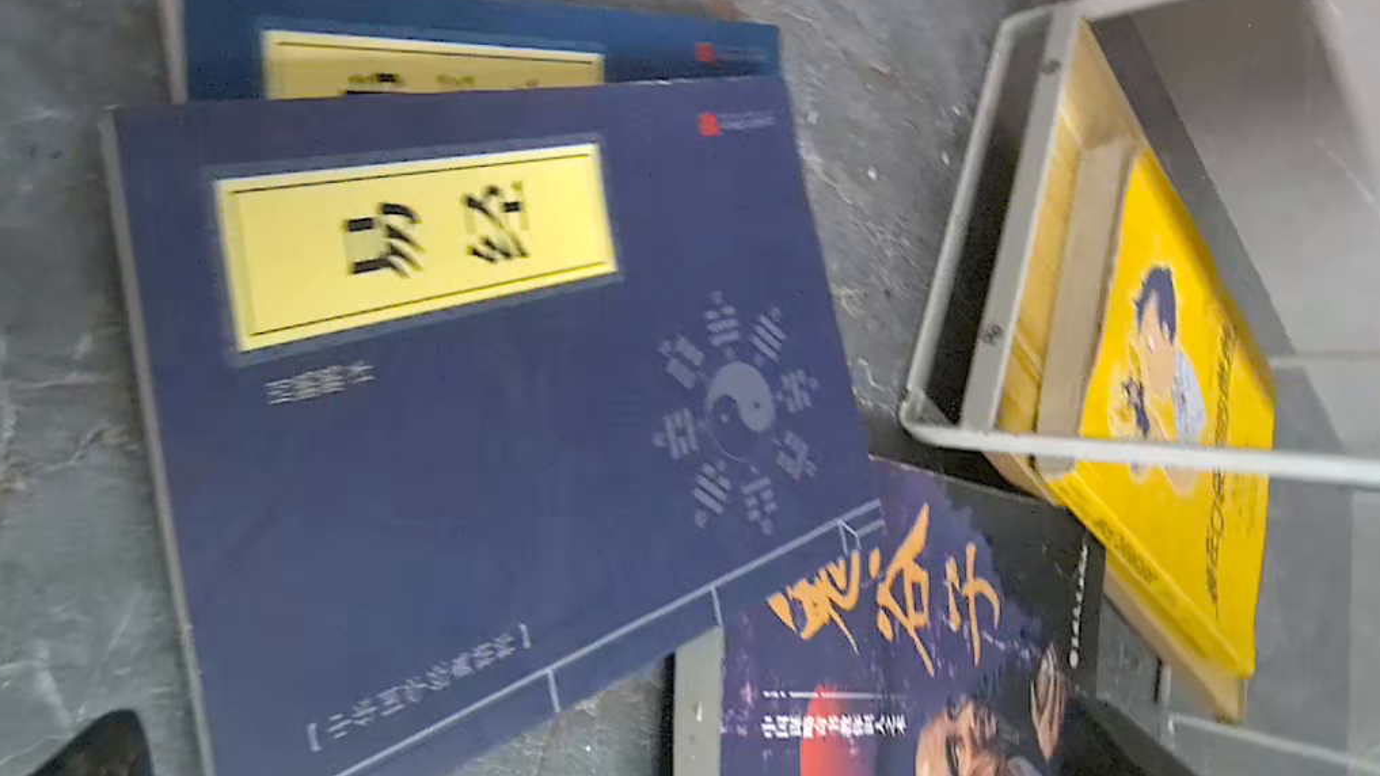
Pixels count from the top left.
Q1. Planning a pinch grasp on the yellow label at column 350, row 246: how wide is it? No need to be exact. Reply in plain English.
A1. The true width of the yellow label at column 350, row 246 is 31 mm.

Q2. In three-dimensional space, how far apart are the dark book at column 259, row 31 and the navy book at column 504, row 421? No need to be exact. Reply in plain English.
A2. The navy book at column 504, row 421 lies at a distance from the dark book at column 259, row 31 of about 92 mm.

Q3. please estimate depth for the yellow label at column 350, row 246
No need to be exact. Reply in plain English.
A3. The yellow label at column 350, row 246 appears at a camera distance of 186 mm.

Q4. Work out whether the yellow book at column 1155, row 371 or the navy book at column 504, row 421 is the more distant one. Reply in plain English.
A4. Between the navy book at column 504, row 421 and the yellow book at column 1155, row 371, the one that lies farther from the camera is the yellow book.

